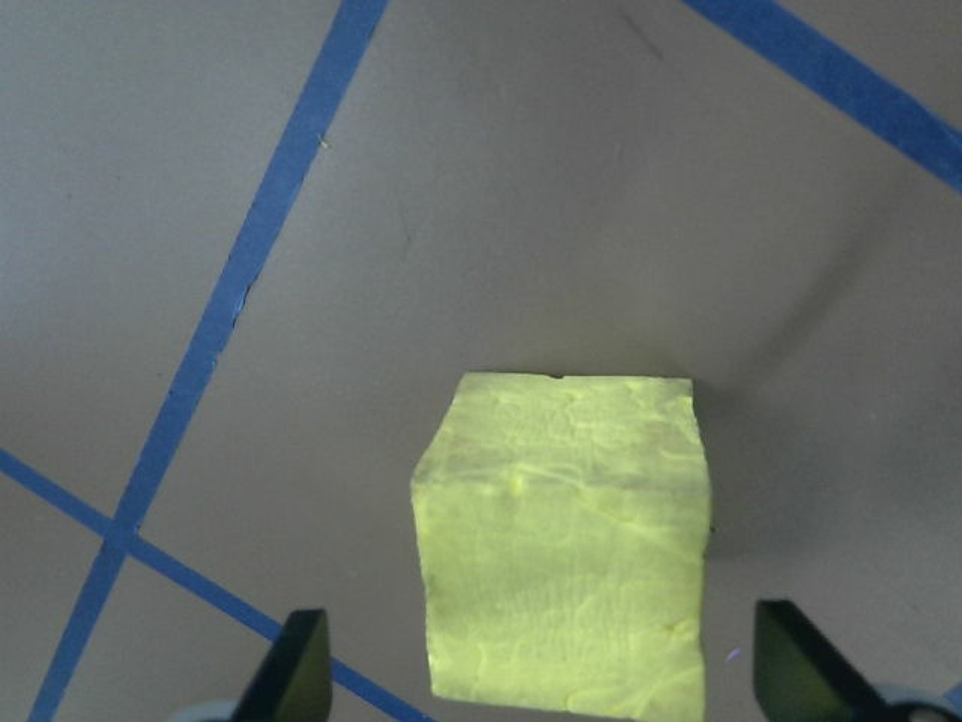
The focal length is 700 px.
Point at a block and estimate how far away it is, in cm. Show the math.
Position in the image: (562, 497)
Edge pixels: (418, 542), (702, 551)
Size in pixels = sqrt((702 - 418)**2 + (551 - 542)**2) = 284 px
True size ~ 5.6 cm
Depth = focal length * true size / size in pixels = 700 * 5.6 / 284 = 13.8 cm
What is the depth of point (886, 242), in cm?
16.3
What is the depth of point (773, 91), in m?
0.16
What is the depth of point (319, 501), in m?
0.23
